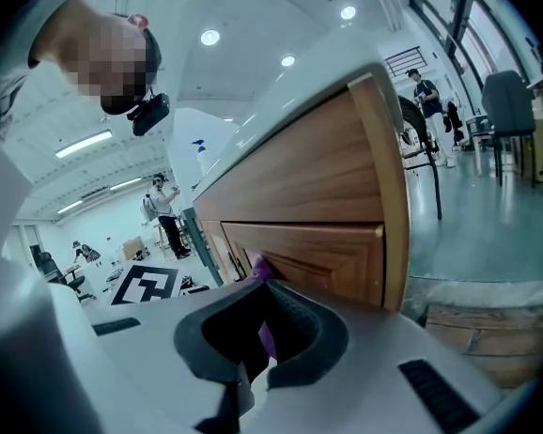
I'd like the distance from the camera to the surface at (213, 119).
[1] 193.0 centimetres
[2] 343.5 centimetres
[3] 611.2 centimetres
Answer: [2]
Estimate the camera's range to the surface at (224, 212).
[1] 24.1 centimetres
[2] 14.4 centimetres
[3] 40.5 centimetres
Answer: [1]
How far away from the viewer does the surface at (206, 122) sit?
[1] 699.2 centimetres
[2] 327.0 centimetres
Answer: [2]
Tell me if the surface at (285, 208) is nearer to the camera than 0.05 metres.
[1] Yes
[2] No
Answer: [2]
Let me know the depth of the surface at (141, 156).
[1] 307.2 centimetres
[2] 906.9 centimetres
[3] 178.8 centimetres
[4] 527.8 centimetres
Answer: [1]
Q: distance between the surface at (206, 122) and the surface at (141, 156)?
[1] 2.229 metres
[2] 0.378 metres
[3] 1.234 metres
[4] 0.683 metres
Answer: [1]
